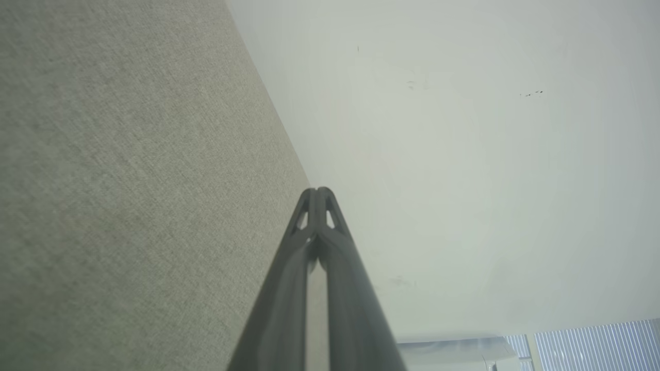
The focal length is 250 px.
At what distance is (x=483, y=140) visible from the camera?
2.019 feet

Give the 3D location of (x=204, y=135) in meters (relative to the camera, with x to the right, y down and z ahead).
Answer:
(-0.107, -0.037, 0.214)

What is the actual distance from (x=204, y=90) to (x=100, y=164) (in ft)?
0.382

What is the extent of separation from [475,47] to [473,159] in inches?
10.60

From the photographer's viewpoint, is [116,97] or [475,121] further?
[475,121]

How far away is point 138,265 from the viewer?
0.145m

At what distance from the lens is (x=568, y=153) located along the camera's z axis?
0.607 metres

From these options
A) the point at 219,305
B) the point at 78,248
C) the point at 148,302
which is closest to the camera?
the point at 78,248

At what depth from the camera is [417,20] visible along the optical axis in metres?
0.494

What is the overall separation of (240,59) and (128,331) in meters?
0.286

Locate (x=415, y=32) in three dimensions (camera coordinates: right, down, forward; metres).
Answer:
(0.172, -0.297, 0.506)

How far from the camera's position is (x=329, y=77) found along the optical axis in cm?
57.1

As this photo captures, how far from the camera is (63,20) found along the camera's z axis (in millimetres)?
128

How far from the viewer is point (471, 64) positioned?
52.6 centimetres

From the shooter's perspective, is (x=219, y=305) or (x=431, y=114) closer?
(x=219, y=305)

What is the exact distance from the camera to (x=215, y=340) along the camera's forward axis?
7.27 inches

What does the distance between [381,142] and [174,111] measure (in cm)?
52.2
